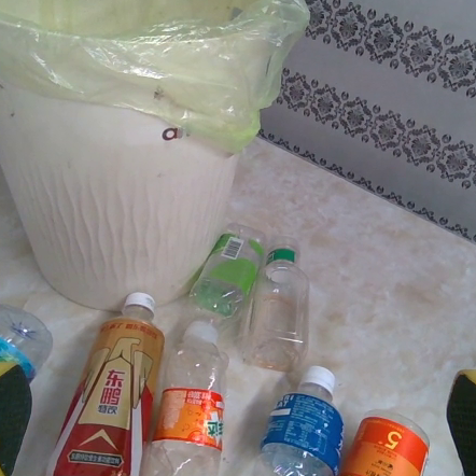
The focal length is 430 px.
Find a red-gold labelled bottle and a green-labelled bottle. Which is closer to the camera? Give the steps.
Red-gold labelled bottle: at (108, 403), depth ≈ 32.5 cm
Green-labelled bottle: at (226, 274), depth ≈ 44.8 cm
Compare the depths: 32.5 < 44.8
Answer: red-gold labelled bottle
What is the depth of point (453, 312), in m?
0.53
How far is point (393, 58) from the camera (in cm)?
64.3
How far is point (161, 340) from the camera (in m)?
0.39
